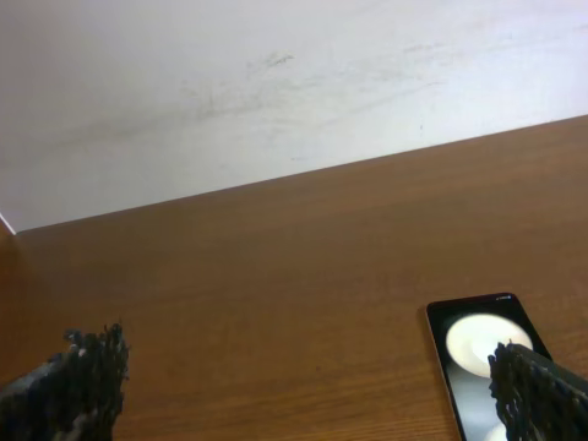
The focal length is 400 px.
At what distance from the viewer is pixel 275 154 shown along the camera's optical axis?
61.3cm

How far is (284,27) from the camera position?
522 mm

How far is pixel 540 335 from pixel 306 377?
172 millimetres

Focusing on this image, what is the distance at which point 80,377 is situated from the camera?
0.084 m

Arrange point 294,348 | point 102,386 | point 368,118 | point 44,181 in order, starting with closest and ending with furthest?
point 102,386 → point 294,348 → point 368,118 → point 44,181

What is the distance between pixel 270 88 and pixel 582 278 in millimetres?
437

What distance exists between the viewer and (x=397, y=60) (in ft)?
1.759

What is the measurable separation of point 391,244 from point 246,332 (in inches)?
6.68

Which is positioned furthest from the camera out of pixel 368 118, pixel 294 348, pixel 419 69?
pixel 368 118

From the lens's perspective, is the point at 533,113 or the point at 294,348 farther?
the point at 533,113

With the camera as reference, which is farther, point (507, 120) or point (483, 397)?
point (507, 120)

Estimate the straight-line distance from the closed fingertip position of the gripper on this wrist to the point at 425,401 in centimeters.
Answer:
19.8

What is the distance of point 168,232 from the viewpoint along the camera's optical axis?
564mm

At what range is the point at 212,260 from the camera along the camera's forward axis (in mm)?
472

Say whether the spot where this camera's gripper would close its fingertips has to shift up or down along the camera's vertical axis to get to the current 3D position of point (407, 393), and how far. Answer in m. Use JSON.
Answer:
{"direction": "down", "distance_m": 0.082}

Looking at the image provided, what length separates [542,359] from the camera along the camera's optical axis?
0.259ft

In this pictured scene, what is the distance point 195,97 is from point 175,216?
17.5 centimetres

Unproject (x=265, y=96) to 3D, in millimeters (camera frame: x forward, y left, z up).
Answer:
(568, 40, 176)

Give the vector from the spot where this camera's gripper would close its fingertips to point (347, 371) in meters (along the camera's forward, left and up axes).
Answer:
(0.195, -0.035, -0.077)

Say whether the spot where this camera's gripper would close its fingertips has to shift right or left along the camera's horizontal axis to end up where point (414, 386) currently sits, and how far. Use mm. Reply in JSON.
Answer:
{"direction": "right", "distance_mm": 78}

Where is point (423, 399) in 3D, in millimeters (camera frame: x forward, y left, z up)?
(255, -85, -118)

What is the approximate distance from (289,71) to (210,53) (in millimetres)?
109

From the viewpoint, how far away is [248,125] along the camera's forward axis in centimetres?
59.1

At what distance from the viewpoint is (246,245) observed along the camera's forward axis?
479mm

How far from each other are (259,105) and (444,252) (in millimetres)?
340

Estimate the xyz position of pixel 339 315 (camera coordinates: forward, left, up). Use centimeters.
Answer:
(34.1, -4.0, -8.2)

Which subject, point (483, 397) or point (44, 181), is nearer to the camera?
point (483, 397)
